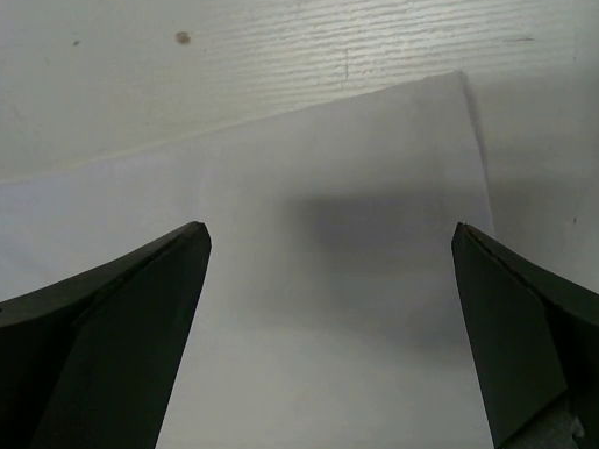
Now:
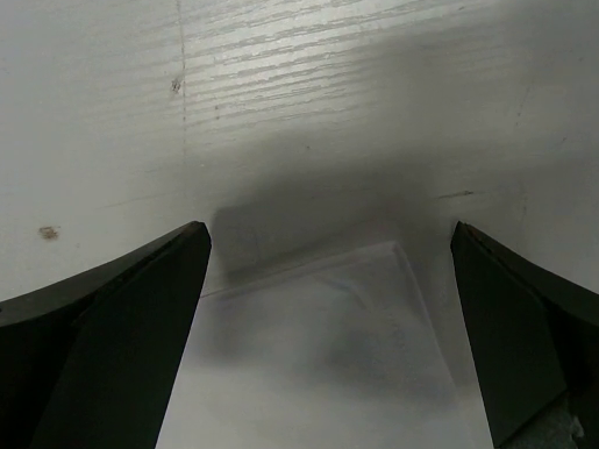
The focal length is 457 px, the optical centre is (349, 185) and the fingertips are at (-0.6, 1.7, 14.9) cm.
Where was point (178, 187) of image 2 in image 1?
[293, 10]
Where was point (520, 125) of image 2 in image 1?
out of view
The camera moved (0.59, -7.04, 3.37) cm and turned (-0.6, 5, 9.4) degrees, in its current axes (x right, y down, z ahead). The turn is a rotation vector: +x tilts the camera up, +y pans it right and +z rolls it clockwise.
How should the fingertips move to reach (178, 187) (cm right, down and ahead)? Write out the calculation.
Match in image 1: (293, 10)
Lens distortion: small
With the camera's turn undone = (293, 10) rotated by (0.6, -5, -9.4) degrees = (223, 16)
Parallax in y = 16 - 187 = -171 px
Pixels from centre = 16 - 185 = -169 px
Depth = (focal length × move down - pixels from centre × move ahead) / parallax = (457 × (-7.04) - (-169) × 3.37) / (-171) = (-3217.28 - (-569.53)) / (-171) = -2647.75 / (-171) = 15.5 cm
Right of the camera = (x - centre x) × depth / focal length = (178 - 349) × 15.5 / 457 = -5.8 cm
Down from the camera = (y - centre y) × depth / focal length = (187 - 185) × 15.5 / 457 = 0.1 cm
From the fingertips = (right, down, depth) - fingertips = (-5.8, 0.1, 15.5) - (-0.6, 1.7, 14.9) = (-5.2, -1.6, 0.6) cm
Would closing now pinch that exact spot? no
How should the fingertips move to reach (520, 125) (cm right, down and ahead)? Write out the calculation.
Match in image 1: out of view, so can't triangulate
Depth ≈ 14.0 cm
Right of the camera = (x - centre x) × depth / focal length = (520 - 349) × 14.0 / 457 = 5.2 cm
Down from the camera = (y - centre y) × depth / focal length = (125 - 185) × 14.0 / 457 = -1.8 cm
From the fingertips = (right, down, depth) - fingertips = (5.2, -1.8, 14.0) - (-0.6, 1.7, 14.9) = (5.8, -3.5, -0.9) cm
Would closing now pinch that exact spot? no
